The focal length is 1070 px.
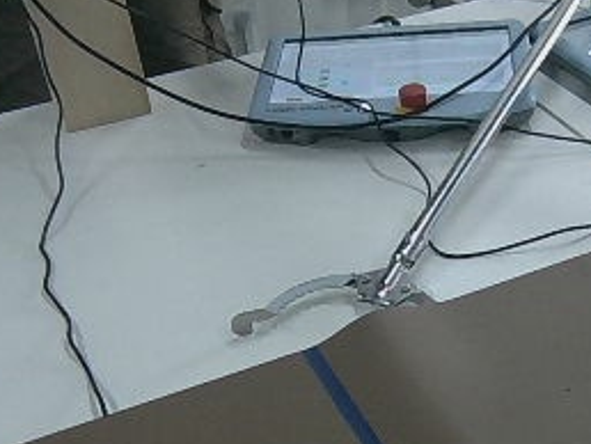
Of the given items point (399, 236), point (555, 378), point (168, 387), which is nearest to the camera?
point (555, 378)

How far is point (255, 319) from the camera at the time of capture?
0.857 m

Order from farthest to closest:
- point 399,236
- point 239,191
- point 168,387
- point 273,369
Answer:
point 239,191 → point 399,236 → point 168,387 → point 273,369

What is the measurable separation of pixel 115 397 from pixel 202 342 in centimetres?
8.3

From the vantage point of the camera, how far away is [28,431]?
0.793 meters

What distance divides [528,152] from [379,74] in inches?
7.74

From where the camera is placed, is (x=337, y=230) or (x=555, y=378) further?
(x=337, y=230)

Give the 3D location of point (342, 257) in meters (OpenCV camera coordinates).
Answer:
(0.041, 0.031, 0.931)

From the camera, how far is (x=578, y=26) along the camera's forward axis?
3.999 ft

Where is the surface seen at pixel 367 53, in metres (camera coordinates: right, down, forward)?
(0.081, -0.184, 1.207)

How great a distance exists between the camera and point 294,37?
126.7 centimetres

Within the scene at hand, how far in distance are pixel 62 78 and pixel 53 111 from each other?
3.54 inches

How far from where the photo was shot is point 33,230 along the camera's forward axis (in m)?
1.034

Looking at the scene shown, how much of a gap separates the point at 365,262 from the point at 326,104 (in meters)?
0.254

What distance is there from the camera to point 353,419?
605 mm

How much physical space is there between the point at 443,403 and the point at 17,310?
0.449 metres

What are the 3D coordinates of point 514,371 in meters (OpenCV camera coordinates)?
(0.130, 0.089, 0.623)

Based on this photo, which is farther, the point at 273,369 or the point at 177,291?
the point at 177,291

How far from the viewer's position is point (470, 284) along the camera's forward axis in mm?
881

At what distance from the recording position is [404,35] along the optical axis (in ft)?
4.062

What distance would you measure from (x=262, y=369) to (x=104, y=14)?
23.49 inches

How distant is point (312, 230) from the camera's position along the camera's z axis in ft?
3.202

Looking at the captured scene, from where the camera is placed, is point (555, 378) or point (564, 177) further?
point (564, 177)
